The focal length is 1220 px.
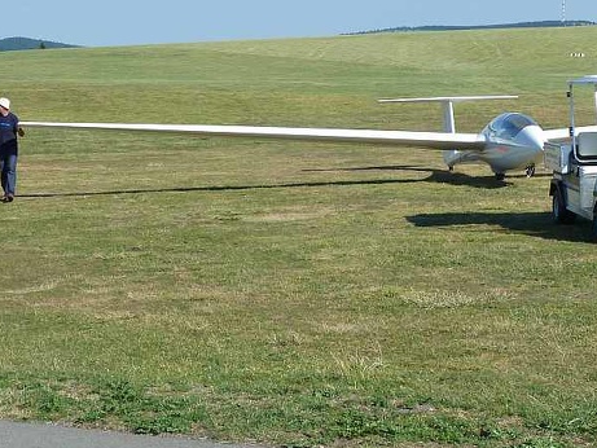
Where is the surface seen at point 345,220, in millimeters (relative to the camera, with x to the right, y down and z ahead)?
(671, -46, 17510)

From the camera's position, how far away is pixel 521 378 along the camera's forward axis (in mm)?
8227

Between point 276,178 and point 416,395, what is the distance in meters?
16.8

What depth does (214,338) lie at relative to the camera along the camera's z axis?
9.92 m

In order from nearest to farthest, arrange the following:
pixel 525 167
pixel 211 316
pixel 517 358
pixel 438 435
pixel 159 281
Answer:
1. pixel 438 435
2. pixel 517 358
3. pixel 211 316
4. pixel 159 281
5. pixel 525 167

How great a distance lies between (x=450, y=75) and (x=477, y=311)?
58.6 meters

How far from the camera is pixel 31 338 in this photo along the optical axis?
10.2m

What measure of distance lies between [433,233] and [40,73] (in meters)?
56.8

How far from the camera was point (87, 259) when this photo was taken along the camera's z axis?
1460cm

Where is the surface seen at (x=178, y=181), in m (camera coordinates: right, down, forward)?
(-2.38, -0.84, 24.25)

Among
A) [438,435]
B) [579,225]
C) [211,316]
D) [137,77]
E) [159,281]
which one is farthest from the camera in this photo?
[137,77]

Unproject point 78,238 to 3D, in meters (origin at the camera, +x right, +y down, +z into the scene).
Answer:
(-2.92, 0.19, 16.45)

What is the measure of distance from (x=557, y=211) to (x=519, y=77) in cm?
5081

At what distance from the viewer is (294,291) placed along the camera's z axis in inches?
471

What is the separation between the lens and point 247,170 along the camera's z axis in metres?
26.6

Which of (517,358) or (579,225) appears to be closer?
(517,358)

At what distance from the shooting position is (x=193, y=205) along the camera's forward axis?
66.1 ft

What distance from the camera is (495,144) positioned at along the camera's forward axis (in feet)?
69.9

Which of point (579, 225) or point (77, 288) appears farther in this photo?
point (579, 225)

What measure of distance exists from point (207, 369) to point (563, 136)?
14.4 meters

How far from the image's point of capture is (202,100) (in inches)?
1950

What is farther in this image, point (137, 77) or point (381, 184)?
point (137, 77)

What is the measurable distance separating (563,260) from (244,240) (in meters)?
4.47
